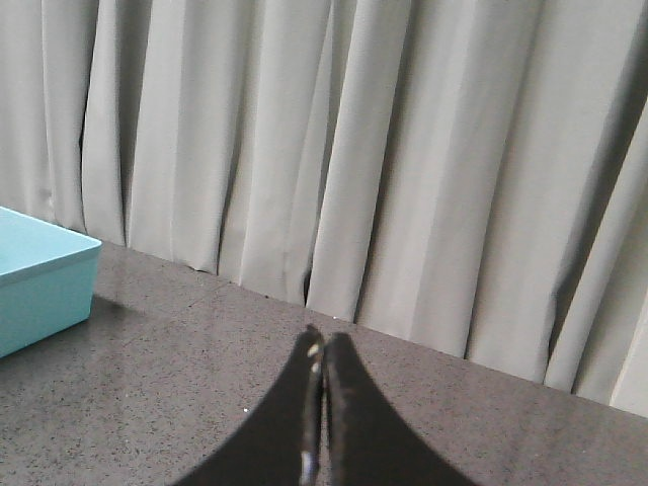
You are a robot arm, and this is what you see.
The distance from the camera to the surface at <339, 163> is 68 centimeters.
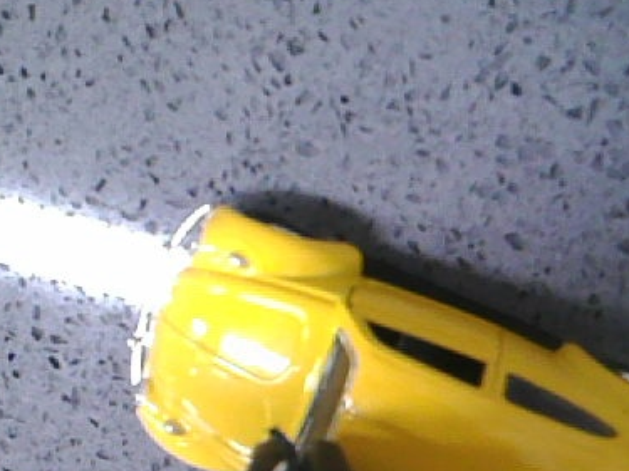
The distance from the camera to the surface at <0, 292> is 18 centimeters.
